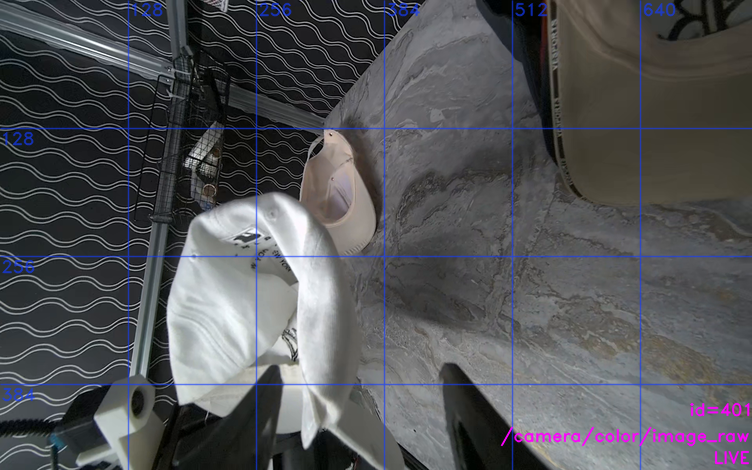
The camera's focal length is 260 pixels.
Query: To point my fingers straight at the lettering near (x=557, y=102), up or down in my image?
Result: Up
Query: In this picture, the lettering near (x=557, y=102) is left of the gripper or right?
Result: Right
